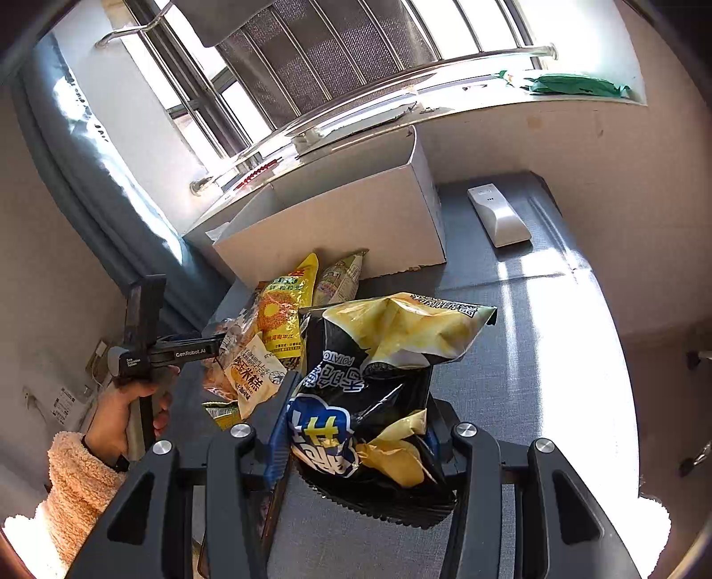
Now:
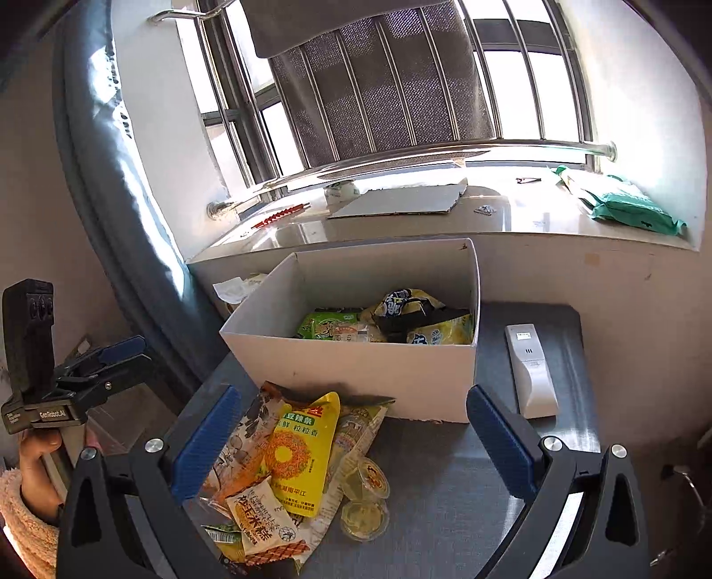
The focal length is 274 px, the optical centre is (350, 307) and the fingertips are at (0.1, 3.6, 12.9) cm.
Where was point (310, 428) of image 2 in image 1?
[294, 285]
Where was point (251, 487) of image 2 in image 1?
[245, 346]
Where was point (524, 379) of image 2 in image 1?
[488, 216]
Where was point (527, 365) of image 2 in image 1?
[490, 206]
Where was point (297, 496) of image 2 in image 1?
[286, 340]
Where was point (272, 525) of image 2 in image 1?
[262, 371]
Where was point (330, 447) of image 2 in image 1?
[312, 293]
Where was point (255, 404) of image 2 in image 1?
[251, 298]
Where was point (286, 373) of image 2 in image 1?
[272, 257]
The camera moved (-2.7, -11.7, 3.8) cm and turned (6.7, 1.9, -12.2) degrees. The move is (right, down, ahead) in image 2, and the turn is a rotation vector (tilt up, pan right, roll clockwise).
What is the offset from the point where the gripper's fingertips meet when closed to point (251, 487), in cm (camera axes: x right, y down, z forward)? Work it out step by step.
In image 1: (245, 346)
Lens distortion: too large to triangulate
Depth ~ 19.3 cm
Right of the camera ~ -8.8 cm
Down from the camera ~ 15.9 cm
Offset = (right, down, depth) - fingertips = (-8.8, 15.9, 19.3) - (0.1, 3.6, 12.9) = (-8.9, 12.3, 6.4) cm
If I closed now, would that point be between the fingertips? no
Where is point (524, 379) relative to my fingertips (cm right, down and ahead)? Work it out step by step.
In image 1: (488, 216)
Lens distortion: too large to triangulate
Depth ~ 25.2 cm
Right of the camera ~ 19.2 cm
Down from the camera ~ 7.9 cm
Offset = (right, down, depth) - fingertips = (19.2, 7.9, 25.2) - (0.1, 3.6, 12.9) = (19.1, 4.3, 12.3) cm
If I closed now, would that point be between the fingertips? no
